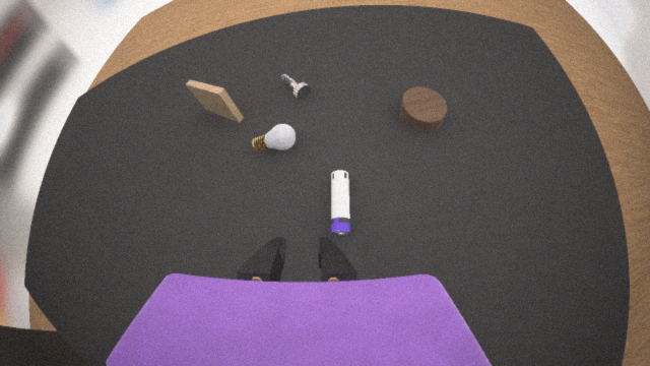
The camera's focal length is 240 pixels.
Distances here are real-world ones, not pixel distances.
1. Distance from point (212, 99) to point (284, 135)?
Roughly 12.4 cm
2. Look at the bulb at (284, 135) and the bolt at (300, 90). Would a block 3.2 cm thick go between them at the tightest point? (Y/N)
Y
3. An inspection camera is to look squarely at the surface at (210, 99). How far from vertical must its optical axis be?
Roughly 90 degrees
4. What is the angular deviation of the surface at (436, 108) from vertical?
Roughly 90 degrees
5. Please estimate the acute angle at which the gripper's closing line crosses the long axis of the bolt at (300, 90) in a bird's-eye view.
Roughly 52 degrees
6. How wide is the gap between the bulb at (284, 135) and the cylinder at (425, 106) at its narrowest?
Roughly 13.3 cm
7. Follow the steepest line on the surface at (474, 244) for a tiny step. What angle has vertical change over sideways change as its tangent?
Roughly 0 degrees
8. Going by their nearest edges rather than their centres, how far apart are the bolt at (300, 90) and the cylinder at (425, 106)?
Roughly 12.3 cm
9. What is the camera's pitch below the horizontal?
Roughly 66 degrees
